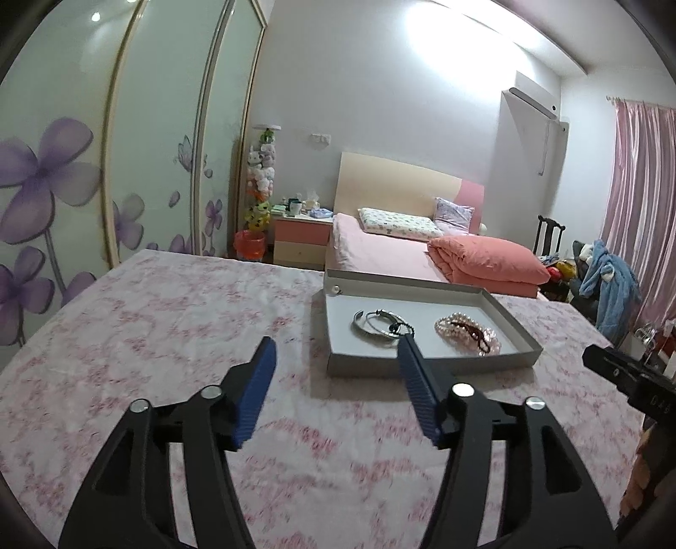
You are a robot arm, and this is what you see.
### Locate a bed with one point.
[380, 249]

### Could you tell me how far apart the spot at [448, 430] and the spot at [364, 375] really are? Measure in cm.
21.5 cm

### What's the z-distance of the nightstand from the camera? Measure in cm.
205.5 cm

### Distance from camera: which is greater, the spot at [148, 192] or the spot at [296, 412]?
The spot at [148, 192]

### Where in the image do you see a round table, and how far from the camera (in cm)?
Not in frame

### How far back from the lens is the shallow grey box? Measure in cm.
27.4 cm

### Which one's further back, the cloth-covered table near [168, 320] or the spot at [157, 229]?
The spot at [157, 229]

